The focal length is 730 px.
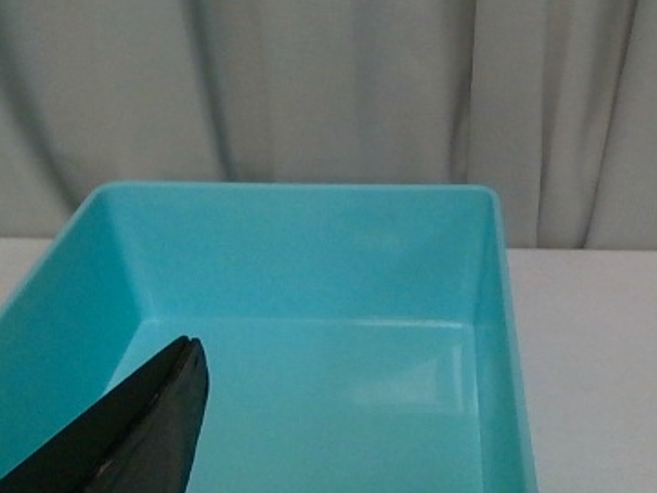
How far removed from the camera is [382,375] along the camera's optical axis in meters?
0.440

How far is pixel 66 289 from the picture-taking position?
40.9 centimetres

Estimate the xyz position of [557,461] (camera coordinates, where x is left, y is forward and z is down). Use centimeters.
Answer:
(-12.3, 38.8, 11.5)

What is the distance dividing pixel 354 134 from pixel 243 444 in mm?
207

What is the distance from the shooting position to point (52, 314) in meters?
0.396

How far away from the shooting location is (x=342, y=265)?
1.498 ft

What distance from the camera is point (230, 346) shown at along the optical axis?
47.0 centimetres

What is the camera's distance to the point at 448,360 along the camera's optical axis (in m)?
0.445

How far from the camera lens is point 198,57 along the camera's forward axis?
0.464 meters

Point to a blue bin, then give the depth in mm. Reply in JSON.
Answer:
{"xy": [316, 263], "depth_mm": 458}

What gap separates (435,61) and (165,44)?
168 mm

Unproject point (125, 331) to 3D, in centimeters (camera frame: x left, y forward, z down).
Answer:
(12.3, 47.2, 5.1)

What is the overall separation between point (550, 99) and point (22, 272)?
39.1cm

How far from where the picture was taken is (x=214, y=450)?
40.6 cm

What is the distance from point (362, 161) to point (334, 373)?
0.148 metres

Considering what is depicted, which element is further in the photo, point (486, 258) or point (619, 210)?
point (619, 210)

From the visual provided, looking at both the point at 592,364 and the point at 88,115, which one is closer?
the point at 592,364
